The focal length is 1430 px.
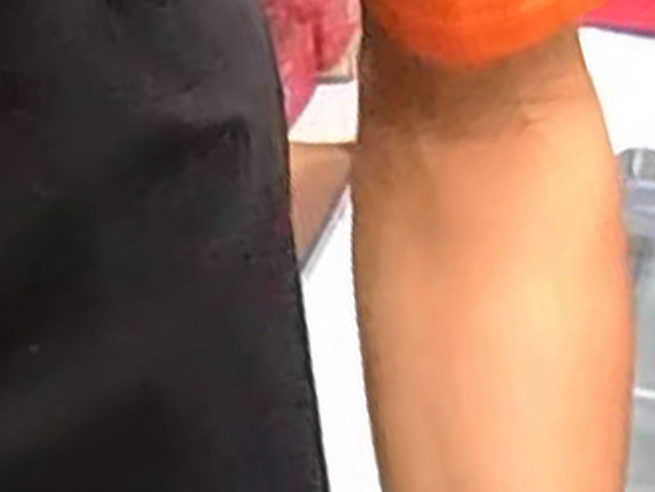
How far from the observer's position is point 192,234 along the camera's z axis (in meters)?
0.603

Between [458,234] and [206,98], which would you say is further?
[206,98]

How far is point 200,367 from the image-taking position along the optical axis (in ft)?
2.018

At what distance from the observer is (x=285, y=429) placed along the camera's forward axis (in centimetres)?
65.1

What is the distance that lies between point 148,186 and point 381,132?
19.8 cm

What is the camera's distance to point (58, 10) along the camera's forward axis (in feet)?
1.802

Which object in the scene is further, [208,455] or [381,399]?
[208,455]

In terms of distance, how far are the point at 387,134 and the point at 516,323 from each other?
2.65 inches

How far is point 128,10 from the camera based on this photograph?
0.563 m

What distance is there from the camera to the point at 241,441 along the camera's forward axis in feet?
2.069

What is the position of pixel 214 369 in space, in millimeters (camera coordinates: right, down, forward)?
(-48, 52, 618)

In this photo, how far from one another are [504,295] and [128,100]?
0.236 metres

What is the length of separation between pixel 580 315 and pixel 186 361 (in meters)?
0.260

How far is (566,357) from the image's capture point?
384 mm

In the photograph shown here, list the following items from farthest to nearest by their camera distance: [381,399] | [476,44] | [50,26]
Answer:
[50,26], [381,399], [476,44]

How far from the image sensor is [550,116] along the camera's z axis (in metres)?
0.389

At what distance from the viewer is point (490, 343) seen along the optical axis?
0.385 meters

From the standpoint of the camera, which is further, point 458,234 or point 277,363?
point 277,363

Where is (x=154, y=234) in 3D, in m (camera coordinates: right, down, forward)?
(-0.070, -0.005, 0.595)

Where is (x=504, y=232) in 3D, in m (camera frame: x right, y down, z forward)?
(0.048, -0.004, 0.387)

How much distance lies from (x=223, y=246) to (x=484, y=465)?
0.834ft

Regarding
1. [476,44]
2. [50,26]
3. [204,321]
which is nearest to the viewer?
[476,44]

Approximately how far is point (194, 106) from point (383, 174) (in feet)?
0.634
